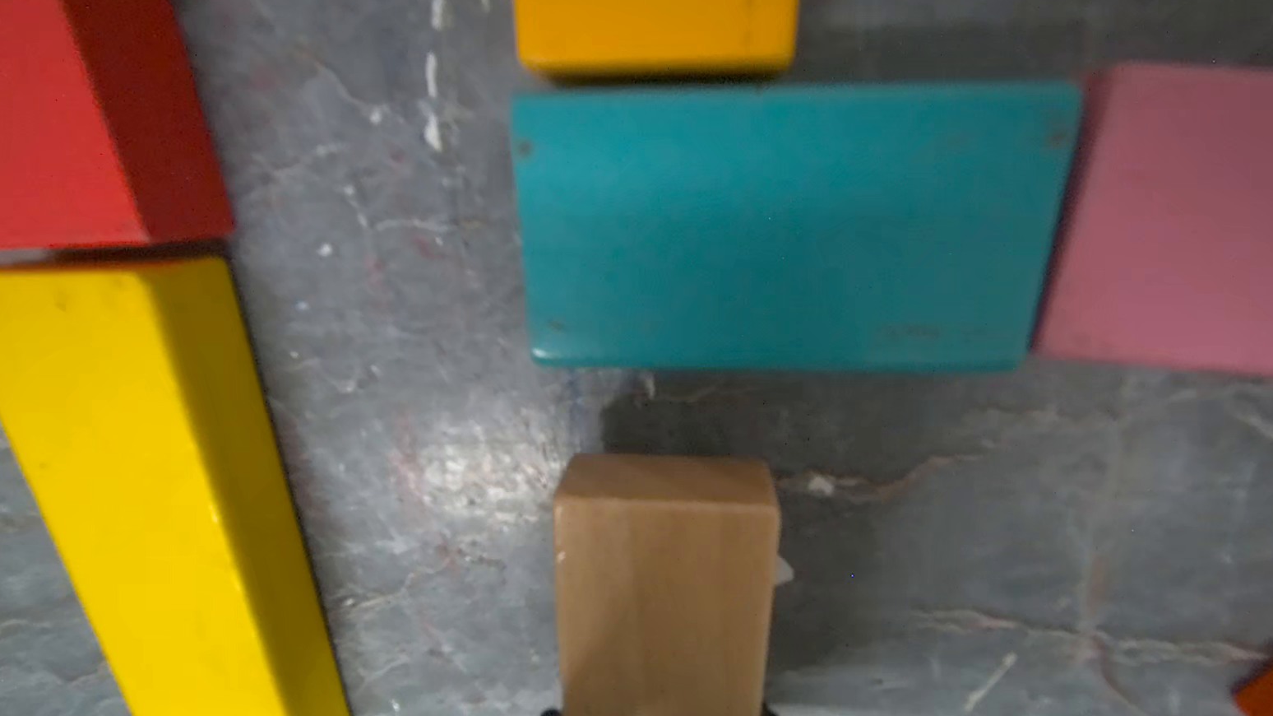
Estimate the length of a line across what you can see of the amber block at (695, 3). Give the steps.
Physical span ≈ 2.9 cm
Edges: (514, 3), (798, 3)
Span in the image = 798 - 514 = 284 px
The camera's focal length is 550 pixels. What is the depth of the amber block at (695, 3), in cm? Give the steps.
Depth = focal length * physical span / span in the image = 550 * 2.9 / 284 = 5.6 cm
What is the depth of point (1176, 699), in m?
0.10
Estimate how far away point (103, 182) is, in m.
0.07
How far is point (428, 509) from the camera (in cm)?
9.6
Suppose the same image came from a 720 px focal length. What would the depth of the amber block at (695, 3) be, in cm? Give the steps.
Depth = focal length * physical span / span in the image = 720 * 2.9 / 284 = 7.4 cm
